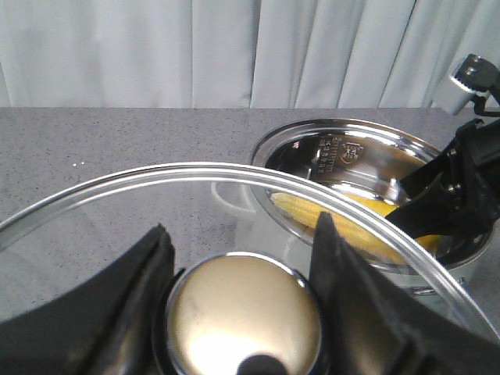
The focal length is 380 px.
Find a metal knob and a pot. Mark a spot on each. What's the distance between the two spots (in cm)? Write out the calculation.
Metal knob: at (244, 316), depth ≈ 9.5 cm
Pot: at (359, 166), depth ≈ 49.2 cm
Offset across the image ≈ 14.7 cm
Depth offset = 49.2 − 9.5 = 39.7 cm
Straight-line distance = √(offset across the image² + depth offset²) = √(14.7² + 39.7²) = 42.3 cm
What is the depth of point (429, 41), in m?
0.754
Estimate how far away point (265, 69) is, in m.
0.720
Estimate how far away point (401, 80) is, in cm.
79.8
